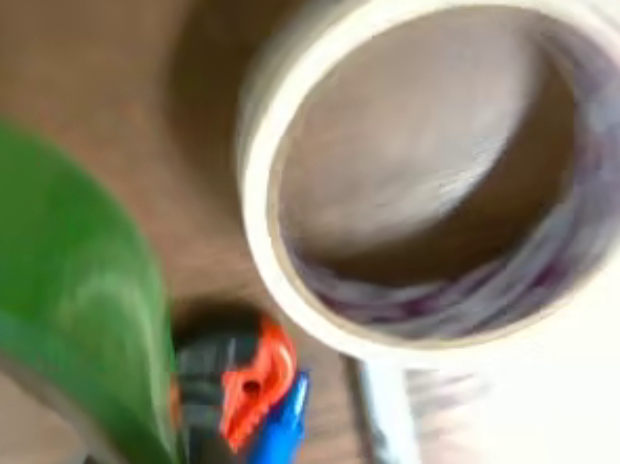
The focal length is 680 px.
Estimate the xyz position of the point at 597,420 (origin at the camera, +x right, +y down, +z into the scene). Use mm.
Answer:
(82, 55, 224)

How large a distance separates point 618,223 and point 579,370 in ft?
0.21

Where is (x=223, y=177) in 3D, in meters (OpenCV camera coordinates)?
(-0.021, -0.013, 0.166)

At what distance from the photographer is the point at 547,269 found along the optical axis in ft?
0.58

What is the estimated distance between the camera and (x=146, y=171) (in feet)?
0.53

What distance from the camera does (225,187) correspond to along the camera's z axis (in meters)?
0.17

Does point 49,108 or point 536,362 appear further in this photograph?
point 536,362

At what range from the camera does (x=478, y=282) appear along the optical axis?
187 millimetres

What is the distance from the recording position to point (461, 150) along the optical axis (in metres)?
0.17

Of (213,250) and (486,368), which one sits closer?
(213,250)

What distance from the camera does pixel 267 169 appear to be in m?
0.14

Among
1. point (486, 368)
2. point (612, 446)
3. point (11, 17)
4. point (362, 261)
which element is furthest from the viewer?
point (612, 446)

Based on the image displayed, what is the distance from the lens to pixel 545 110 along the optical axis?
6.82 inches

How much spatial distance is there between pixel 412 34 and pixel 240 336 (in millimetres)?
87

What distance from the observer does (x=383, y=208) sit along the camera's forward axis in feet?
0.58

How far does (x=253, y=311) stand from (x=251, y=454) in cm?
4.7

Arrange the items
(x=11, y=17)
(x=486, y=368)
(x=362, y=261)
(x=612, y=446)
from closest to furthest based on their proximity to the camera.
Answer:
(x=11, y=17), (x=362, y=261), (x=486, y=368), (x=612, y=446)

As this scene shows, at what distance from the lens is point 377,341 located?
0.17 meters

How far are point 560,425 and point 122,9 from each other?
6.82 inches

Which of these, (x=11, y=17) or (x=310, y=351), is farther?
(x=310, y=351)

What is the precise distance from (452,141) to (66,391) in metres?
0.12

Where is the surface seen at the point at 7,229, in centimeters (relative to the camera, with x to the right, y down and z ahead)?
(-3.8, 0.0, 8.2)

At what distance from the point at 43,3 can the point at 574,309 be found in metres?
0.14
